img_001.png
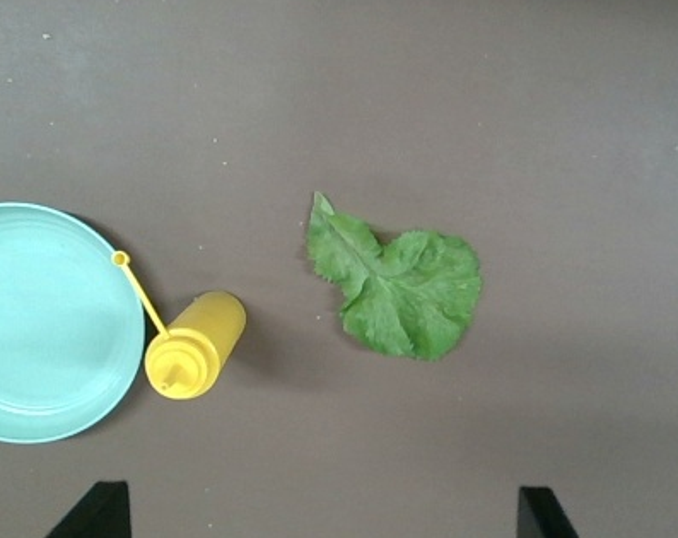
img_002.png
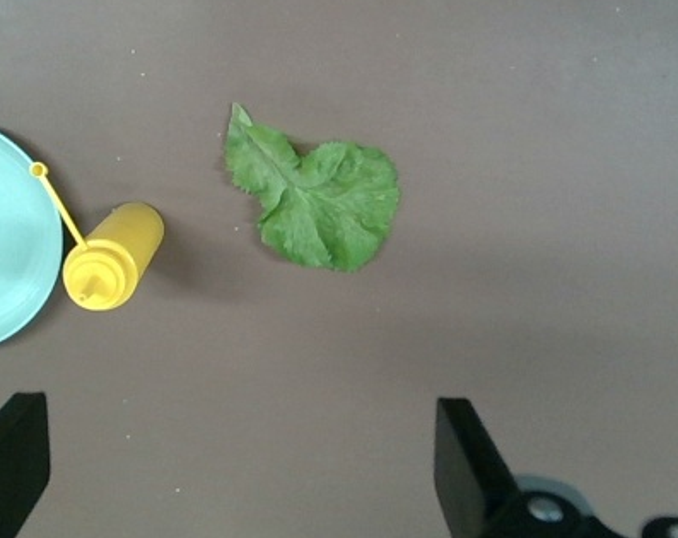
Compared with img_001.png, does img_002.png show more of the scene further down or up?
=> down
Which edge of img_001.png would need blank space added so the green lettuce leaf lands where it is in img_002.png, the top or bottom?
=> bottom
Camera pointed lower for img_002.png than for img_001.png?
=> yes
